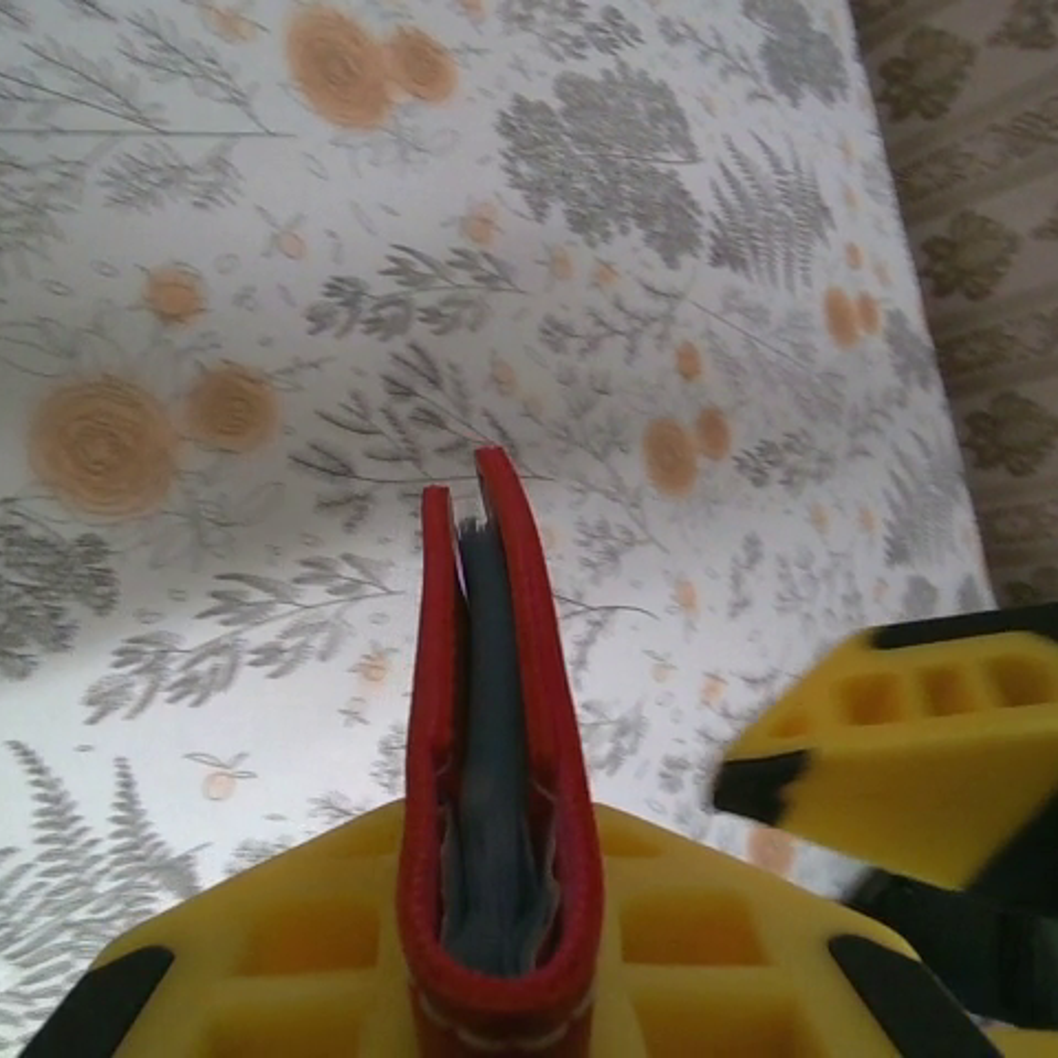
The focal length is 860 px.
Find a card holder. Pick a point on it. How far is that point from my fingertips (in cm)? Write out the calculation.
Where the fingertips would meet: pixel (500, 844), depth ≈ 9.4 cm
Card holder: pixel (499, 860), depth ≈ 7.3 cm
Ahead = object depth - fingertip depth = 7.3 - 9.4 = -2.1 cm
Right of the fingertips ≈ 0.0 cm
Down from the fingertips ≈ -0.6 cm
Distance = √(ahead² + right² + down²) = √((-2.1)² + 0.0² + (-0.6)²) = 2.2 cm
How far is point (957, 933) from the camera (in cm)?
35.3
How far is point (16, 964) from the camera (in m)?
0.216
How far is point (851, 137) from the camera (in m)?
0.597
